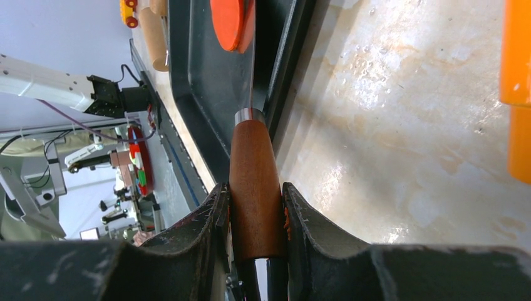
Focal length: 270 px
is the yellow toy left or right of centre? left
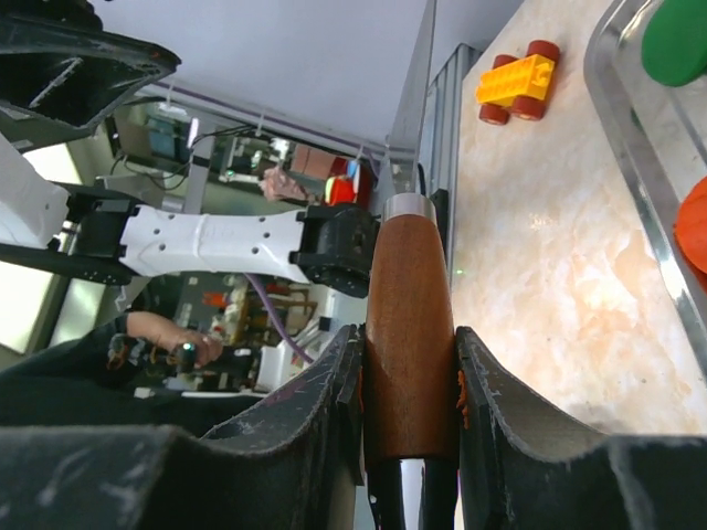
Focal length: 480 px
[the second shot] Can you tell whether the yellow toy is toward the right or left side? right
